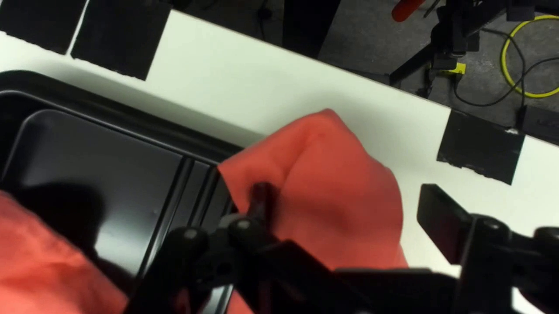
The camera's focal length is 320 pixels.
What distance separates the black tray at (x=109, y=152) from the spot at (x=336, y=175)? Roughly is fine. Roughly 15 cm.
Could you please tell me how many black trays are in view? One
What's the range from the camera to the spot at (x=434, y=153)? Roughly is fine. 20 cm, roughly.
Report the depth value at the black tray at (x=109, y=152). Roughly is fine. Its depth is about 20 cm.
Depth estimate for the spot at (x=336, y=175), please. Roughly is fine. Maybe 14 cm.
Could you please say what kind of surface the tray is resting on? A white tabletop
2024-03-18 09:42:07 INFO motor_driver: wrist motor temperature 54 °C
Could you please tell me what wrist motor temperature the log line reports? The log line reports a wrist motor temperature of 54 °C.
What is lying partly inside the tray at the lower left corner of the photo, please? Red fabric
